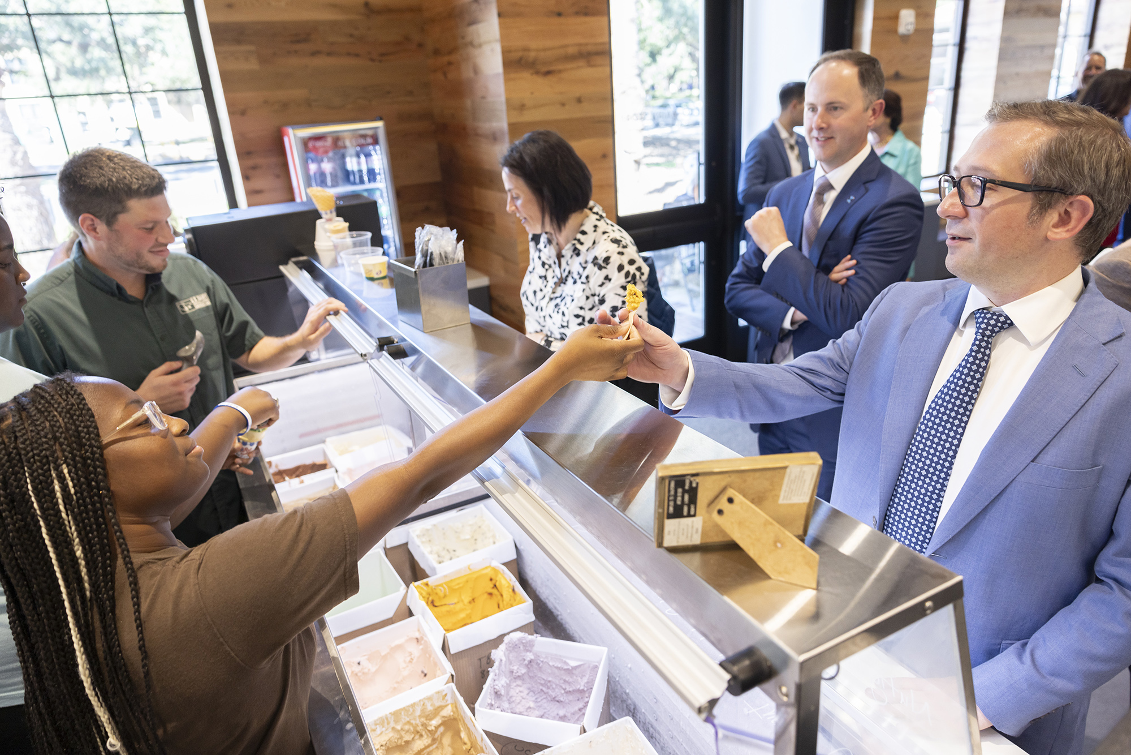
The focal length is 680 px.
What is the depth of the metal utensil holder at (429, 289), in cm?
180.5
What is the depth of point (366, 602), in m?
1.692
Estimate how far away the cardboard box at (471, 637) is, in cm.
152.9
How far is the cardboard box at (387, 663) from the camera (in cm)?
157.5
